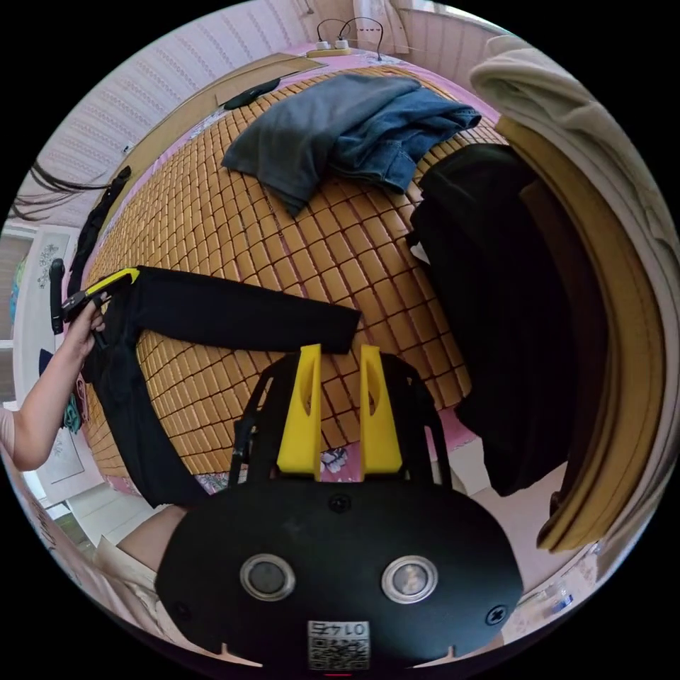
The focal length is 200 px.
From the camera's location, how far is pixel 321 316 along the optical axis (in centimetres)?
24.2

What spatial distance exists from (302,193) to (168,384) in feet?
1.343

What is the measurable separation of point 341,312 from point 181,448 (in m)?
0.421

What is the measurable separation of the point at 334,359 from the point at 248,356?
0.127 meters

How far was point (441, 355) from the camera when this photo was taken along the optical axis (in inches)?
9.05

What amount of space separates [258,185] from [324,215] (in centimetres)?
15.3

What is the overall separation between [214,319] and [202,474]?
320 mm

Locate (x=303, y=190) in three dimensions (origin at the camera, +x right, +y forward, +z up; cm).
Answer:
(-5.2, 22.0, 21.4)

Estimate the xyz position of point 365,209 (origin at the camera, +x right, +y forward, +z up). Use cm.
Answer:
(3.4, 23.4, 19.0)

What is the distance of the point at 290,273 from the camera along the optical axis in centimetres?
25.5

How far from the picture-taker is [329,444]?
25.7cm

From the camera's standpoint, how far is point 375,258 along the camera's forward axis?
9.30 inches

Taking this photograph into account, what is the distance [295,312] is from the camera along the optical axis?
0.802 feet

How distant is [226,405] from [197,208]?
0.390 meters

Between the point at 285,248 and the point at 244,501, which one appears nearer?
the point at 244,501

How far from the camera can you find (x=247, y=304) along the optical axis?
25.1 centimetres

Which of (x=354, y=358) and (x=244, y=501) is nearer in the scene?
(x=244, y=501)

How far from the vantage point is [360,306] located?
0.795 feet

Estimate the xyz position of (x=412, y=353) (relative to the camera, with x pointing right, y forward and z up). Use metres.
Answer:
(0.088, 0.236, -0.008)

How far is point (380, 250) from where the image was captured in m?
0.234

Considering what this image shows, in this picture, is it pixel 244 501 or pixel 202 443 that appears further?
pixel 202 443
